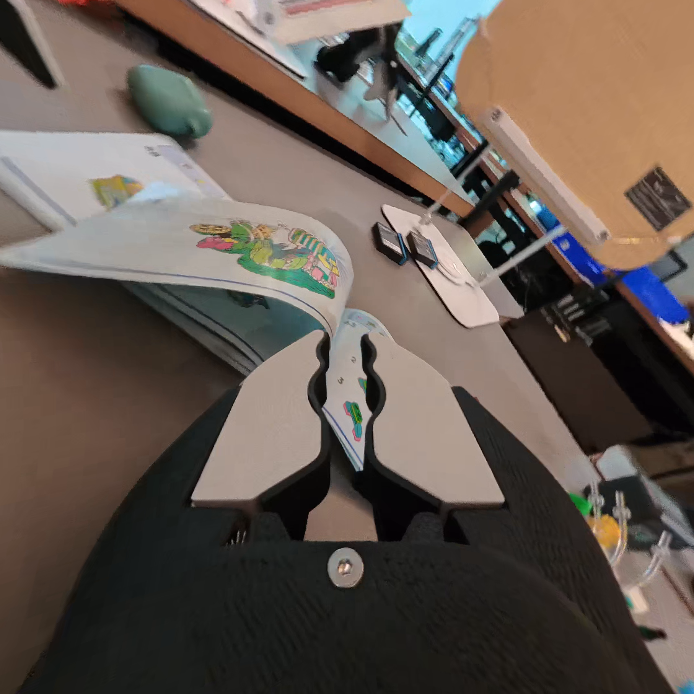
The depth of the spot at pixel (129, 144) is 22.2 centimeters.
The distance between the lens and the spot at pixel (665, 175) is 35.4 centimeters.
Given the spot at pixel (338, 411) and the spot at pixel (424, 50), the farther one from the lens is the spot at pixel (424, 50).
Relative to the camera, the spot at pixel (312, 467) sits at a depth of 7.0 centimeters.
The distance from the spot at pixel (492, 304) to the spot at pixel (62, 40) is 56.4 centimeters.
